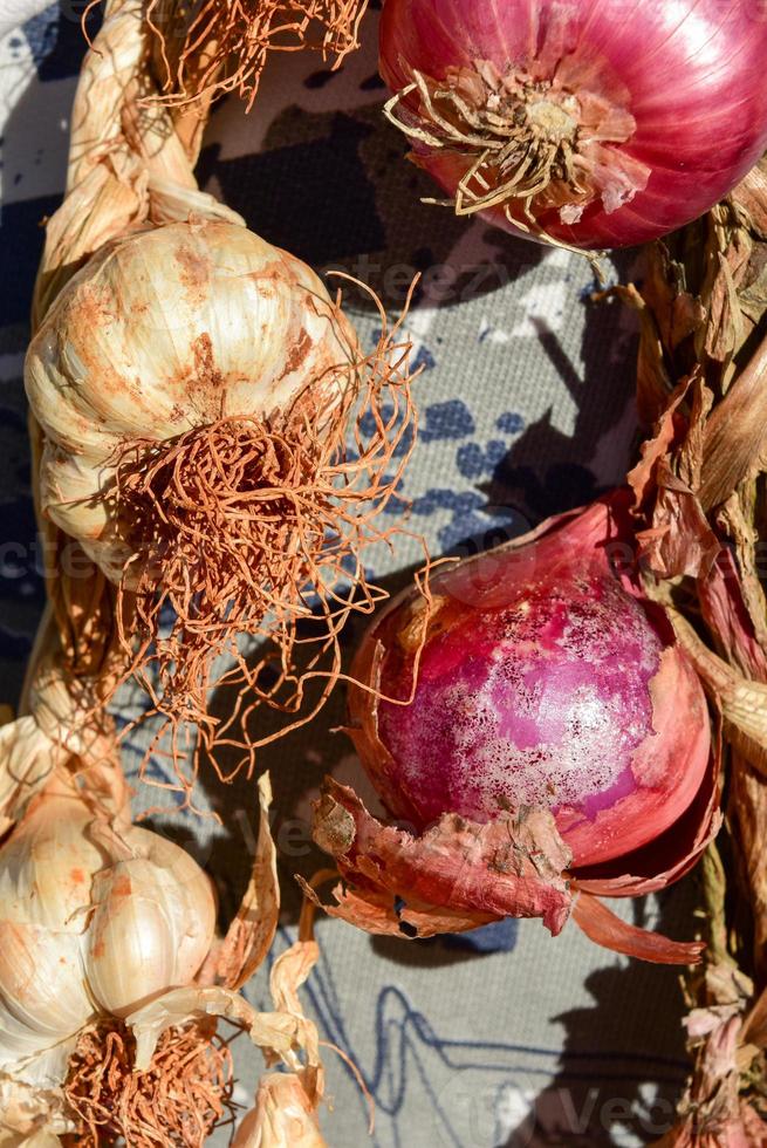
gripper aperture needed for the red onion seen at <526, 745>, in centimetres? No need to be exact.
7
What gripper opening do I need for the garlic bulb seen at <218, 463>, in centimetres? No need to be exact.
6
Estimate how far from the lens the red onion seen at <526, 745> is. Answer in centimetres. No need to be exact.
28
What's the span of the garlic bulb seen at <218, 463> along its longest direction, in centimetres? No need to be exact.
10
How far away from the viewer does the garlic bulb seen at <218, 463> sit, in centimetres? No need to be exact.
28
